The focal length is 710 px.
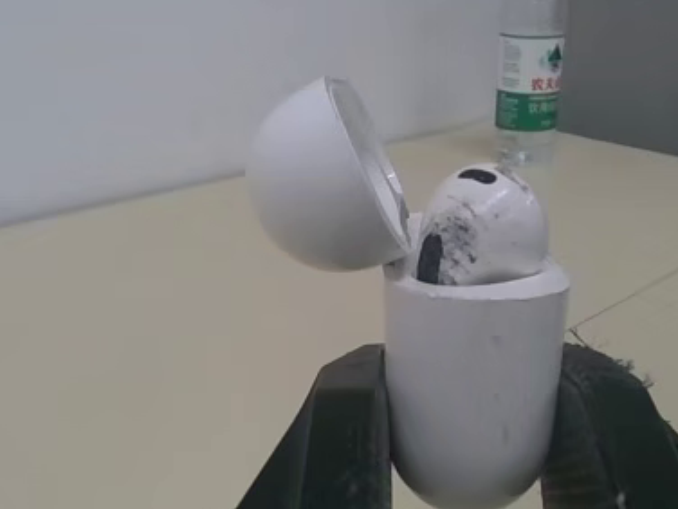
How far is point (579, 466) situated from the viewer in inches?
2.71

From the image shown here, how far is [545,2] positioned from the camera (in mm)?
664

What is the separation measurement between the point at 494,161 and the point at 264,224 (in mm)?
688

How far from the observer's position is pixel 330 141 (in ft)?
0.239

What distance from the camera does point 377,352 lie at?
8.7 cm

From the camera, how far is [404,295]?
7.6 cm

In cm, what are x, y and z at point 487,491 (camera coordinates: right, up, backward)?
(1.7, -2.7, -7.7)

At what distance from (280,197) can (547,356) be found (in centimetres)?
3.3

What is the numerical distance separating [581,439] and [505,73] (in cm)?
66.6

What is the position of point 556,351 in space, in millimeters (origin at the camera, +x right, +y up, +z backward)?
(24, -11, -77)

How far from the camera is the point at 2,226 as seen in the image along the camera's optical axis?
591 millimetres

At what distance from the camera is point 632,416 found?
0.226 feet

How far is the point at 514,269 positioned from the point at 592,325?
345 mm

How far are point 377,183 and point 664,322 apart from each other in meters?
0.372

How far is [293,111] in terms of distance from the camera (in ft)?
0.249

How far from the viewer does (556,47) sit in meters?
0.675

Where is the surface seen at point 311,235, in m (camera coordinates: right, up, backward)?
(-0.003, 0.002, -0.076)
